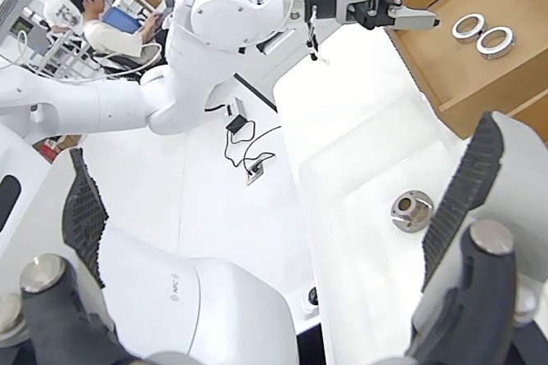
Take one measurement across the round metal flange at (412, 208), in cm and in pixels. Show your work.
Physical size ~ 5.5 cm
Edge pixels: (401, 229), (422, 192)
Apparent size = sqrt((422 - 401)**2 + (229 - 192)**2) = 43 px
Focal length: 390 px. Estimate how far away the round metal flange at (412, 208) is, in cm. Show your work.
Depth = focal length * physical size / apparent size = 390 * 5.5 / 43 = 49.9 cm
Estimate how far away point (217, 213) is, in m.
2.43
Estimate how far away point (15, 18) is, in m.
5.21
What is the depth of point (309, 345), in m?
0.68
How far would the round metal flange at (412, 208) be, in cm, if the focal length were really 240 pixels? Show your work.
Depth = focal length * physical size / apparent size = 240 * 5.5 / 43 = 30.7 cm
